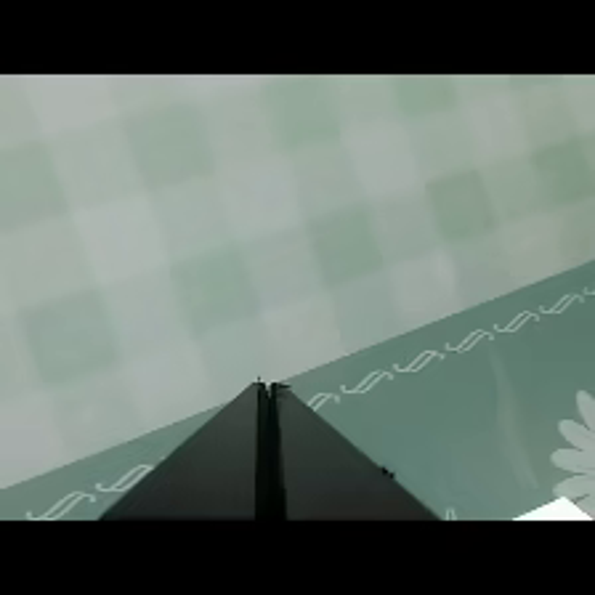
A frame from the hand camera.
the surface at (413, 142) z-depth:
0.38 m
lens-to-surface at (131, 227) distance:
0.33 m
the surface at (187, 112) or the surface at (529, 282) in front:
the surface at (187, 112)
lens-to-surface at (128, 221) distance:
0.33 m
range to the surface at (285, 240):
0.35 m
